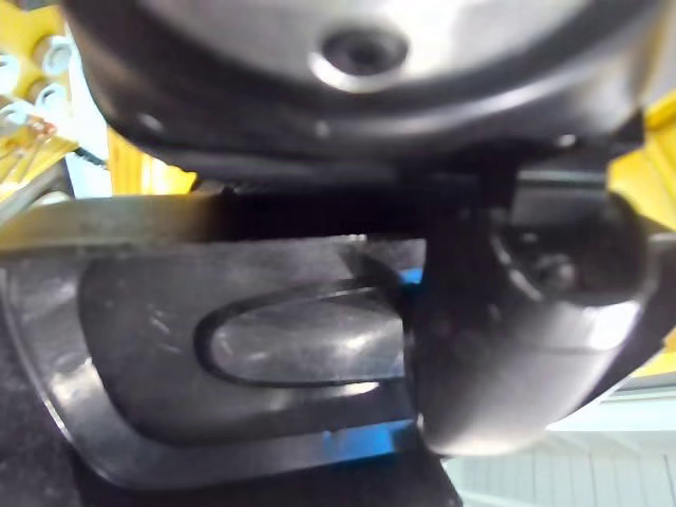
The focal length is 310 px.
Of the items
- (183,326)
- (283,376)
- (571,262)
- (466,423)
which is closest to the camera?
(571,262)

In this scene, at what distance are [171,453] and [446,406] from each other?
0.093 m

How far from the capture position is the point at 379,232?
0.267 feet

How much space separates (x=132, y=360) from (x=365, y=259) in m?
0.072

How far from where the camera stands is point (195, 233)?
7.4 cm

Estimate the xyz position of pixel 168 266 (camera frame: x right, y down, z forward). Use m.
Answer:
(-0.045, -0.001, 0.077)

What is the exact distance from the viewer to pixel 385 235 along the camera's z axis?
81 mm

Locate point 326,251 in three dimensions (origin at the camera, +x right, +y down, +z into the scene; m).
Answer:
(-0.007, -0.005, 0.083)

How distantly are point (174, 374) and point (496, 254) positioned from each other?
0.318ft

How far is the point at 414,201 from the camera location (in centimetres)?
7.1

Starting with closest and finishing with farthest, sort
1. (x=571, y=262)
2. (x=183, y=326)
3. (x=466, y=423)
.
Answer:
1. (x=571, y=262)
2. (x=466, y=423)
3. (x=183, y=326)

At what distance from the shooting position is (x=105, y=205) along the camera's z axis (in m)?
0.068

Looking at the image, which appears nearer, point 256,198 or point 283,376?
point 256,198

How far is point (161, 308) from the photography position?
83 millimetres

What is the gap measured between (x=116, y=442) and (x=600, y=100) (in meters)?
0.140

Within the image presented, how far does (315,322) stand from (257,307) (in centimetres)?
2.1

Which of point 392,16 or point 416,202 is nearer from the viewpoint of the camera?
point 392,16

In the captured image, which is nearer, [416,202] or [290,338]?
[416,202]

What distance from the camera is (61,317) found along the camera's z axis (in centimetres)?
7.2

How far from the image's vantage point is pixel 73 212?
65 millimetres

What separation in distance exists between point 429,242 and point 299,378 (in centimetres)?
7.4

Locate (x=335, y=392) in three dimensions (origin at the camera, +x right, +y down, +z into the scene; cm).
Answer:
(-0.6, 4.6, 11.8)

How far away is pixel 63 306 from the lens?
0.228 ft
